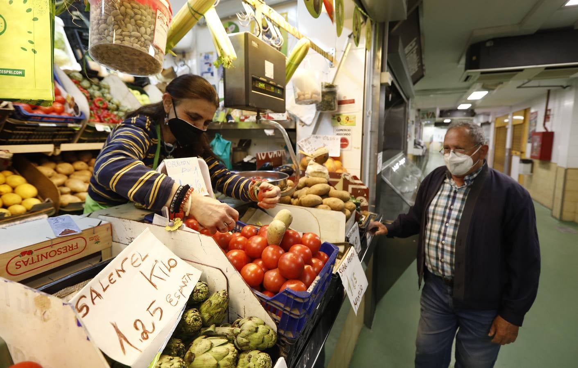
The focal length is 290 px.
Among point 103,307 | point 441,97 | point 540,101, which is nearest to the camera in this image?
point 103,307

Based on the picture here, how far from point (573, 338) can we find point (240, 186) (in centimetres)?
339

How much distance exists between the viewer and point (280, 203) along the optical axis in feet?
6.08

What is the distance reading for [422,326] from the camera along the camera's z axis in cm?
200

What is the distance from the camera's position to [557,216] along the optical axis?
6.50m

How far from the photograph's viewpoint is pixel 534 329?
2.79m

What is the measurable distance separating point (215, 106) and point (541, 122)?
9.81m

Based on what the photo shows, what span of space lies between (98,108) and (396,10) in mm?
3053

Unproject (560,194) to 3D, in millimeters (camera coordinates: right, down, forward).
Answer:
(6077, 225, 6418)

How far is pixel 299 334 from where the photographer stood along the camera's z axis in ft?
2.80

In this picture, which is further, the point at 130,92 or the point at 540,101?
the point at 540,101

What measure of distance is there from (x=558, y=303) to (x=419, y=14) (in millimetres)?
3671

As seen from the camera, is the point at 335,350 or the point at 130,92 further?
the point at 130,92

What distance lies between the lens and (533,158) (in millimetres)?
8117

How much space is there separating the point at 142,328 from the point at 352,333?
6.86 feet

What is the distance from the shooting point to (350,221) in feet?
5.74

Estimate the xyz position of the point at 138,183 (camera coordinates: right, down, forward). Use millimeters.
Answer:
(-612, -1, 1166)

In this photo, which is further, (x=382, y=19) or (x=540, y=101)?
(x=540, y=101)

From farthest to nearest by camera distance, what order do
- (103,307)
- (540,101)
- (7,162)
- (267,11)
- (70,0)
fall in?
(540,101) > (7,162) > (267,11) > (70,0) > (103,307)

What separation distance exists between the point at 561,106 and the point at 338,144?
7.32m

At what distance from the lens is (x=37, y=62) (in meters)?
0.71

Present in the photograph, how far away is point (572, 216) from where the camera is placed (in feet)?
20.6

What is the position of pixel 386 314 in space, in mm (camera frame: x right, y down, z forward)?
(1018, 1365, 2998)
